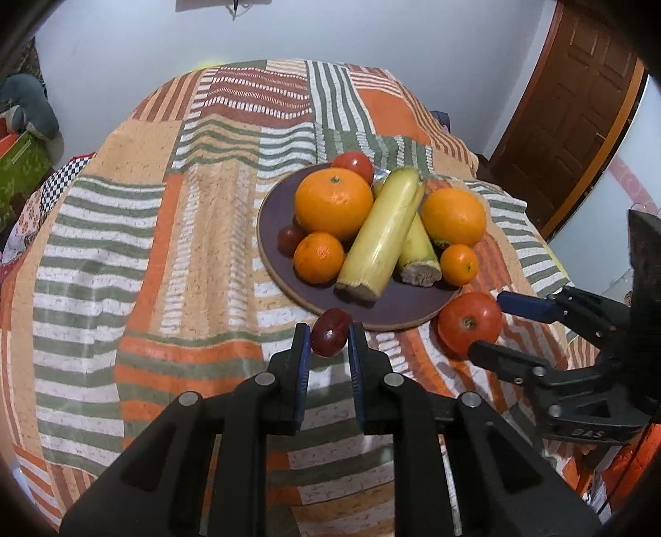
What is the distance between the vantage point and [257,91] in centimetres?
32.6

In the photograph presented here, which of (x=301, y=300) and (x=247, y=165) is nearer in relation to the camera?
(x=301, y=300)

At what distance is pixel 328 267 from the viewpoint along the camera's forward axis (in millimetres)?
177

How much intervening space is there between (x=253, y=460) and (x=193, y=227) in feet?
0.690

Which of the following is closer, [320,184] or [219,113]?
[320,184]

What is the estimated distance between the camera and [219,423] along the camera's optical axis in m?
0.061

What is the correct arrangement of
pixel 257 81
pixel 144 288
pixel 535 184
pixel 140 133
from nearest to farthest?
1. pixel 144 288
2. pixel 140 133
3. pixel 257 81
4. pixel 535 184

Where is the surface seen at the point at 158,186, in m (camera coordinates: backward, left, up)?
(-0.224, 0.191, 0.089)

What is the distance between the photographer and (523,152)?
1419 millimetres

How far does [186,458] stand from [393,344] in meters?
0.153

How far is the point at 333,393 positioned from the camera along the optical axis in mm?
144

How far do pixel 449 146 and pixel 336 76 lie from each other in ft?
0.908

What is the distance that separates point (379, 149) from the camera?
0.340m

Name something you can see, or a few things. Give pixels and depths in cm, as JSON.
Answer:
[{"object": "small dark red grape", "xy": [331, 338], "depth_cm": 12.2}, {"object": "purple plate", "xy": [273, 215], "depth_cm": 21.3}]

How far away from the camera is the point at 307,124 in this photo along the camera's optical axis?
313mm

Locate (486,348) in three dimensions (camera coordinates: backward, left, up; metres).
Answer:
(-0.120, -0.089, -0.047)

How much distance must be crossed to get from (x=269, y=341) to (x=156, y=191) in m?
0.208

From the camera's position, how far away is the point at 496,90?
1.254 m
